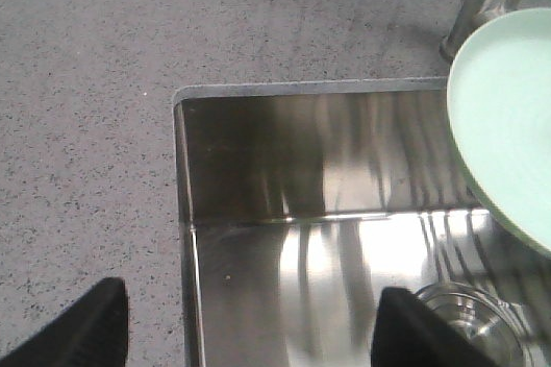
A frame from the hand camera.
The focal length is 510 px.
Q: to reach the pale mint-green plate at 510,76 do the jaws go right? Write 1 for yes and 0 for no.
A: 1
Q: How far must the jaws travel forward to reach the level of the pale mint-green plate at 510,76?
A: 0.254 m
